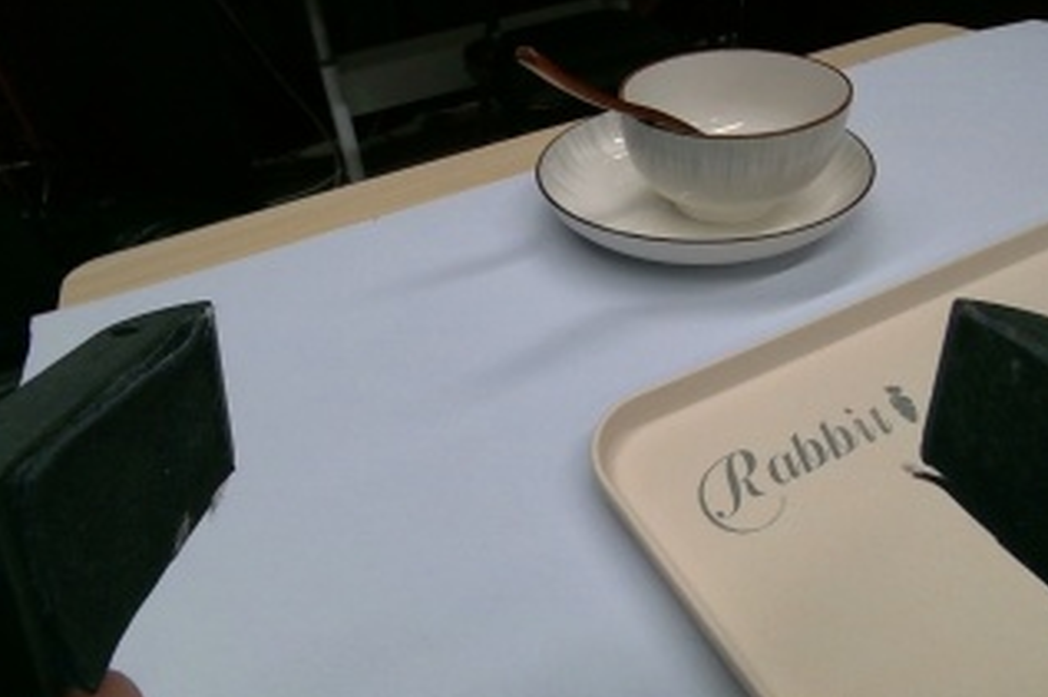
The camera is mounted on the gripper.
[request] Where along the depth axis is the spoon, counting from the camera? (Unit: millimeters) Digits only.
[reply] 291
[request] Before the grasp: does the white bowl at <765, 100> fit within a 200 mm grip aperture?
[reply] yep
